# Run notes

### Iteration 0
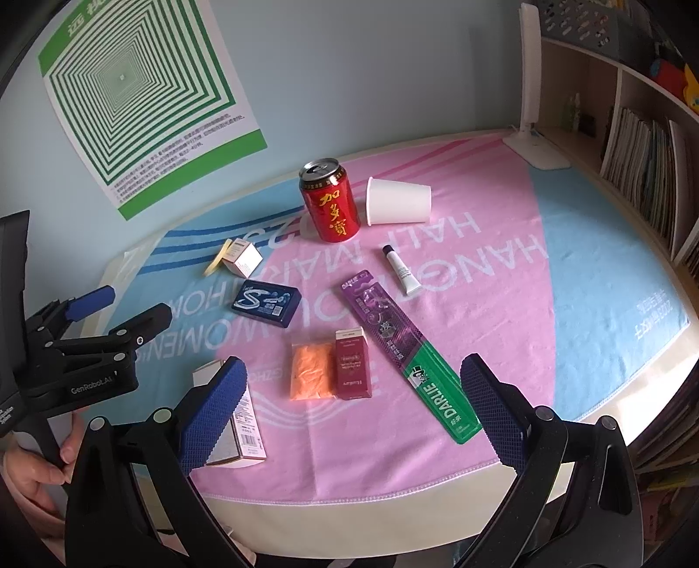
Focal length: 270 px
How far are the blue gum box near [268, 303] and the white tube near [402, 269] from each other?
Best guess: 17.4 centimeters.

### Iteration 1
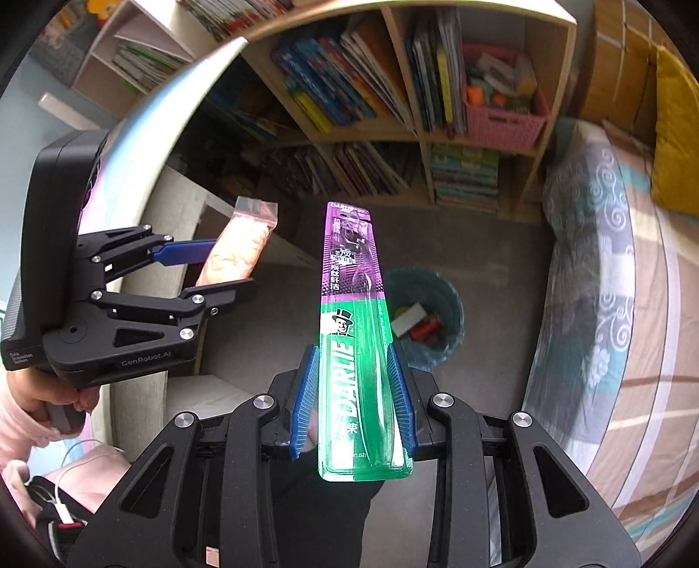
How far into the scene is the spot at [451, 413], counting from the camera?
It's about 6.8 centimeters away.

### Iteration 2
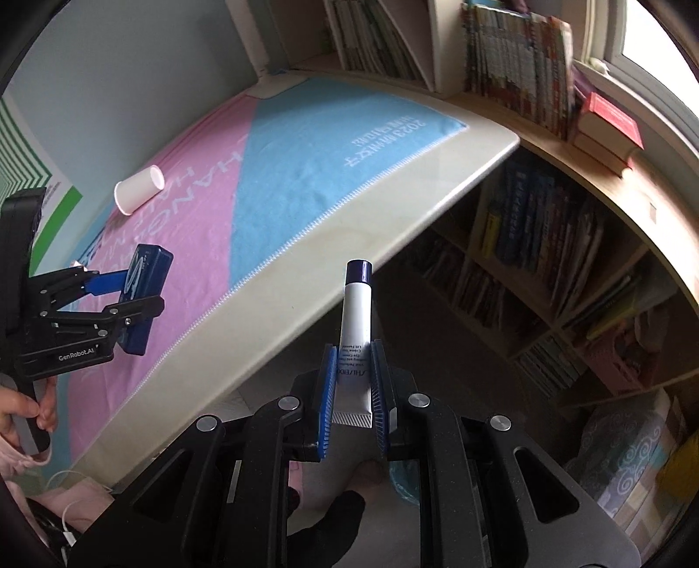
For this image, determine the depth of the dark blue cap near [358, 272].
Approximately 13.3 centimeters.

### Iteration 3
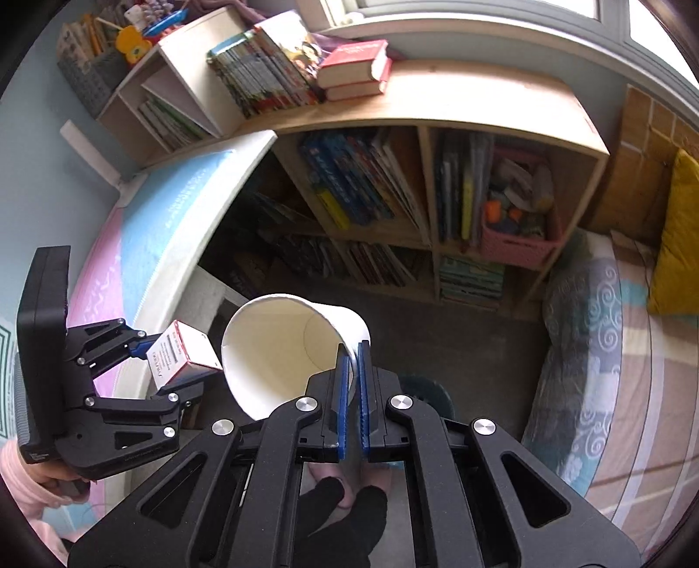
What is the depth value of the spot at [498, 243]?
About 50.8 centimeters from the camera.
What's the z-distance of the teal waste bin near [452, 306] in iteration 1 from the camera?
61.8 centimeters, roughly.
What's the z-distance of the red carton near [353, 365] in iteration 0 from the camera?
Somewhere near 24.9 centimeters.
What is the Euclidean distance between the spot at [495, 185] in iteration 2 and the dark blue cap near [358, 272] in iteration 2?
The distance is about 45.4 centimeters.
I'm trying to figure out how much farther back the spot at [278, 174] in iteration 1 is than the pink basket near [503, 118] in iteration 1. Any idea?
Something like 49.9 centimeters.
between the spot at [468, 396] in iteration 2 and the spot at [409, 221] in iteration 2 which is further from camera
That would be the spot at [468, 396] in iteration 2.
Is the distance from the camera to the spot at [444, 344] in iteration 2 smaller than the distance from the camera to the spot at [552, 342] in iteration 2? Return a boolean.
False
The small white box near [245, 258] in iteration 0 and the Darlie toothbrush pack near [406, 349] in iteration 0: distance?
About 26.5 centimeters apart.
